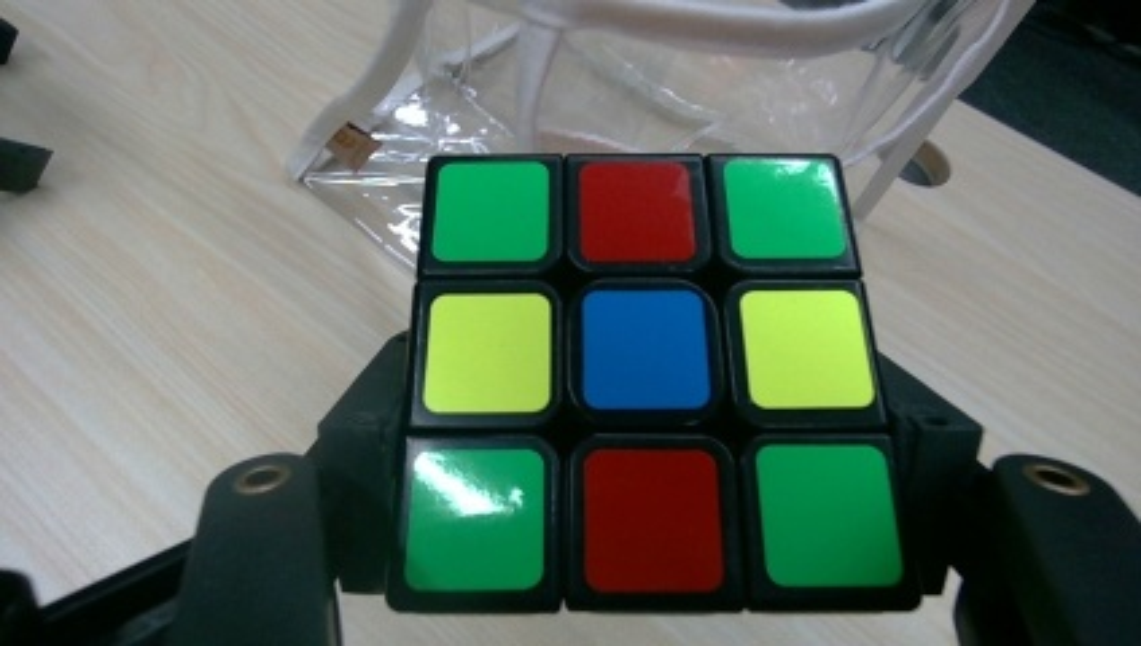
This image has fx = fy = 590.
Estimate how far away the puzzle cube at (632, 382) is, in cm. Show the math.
True size ≈ 5.2 cm
Edge pixels: (410, 382), (878, 382)
Size in pixels = 878 − 410 = 468 px
Distance from the camera = focal length × true size ÷ size in pixels = 590 × 5.2 ÷ 468 = 6.6 cm
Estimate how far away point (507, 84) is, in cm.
34.8
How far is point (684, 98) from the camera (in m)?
0.37
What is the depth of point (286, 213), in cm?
28.3
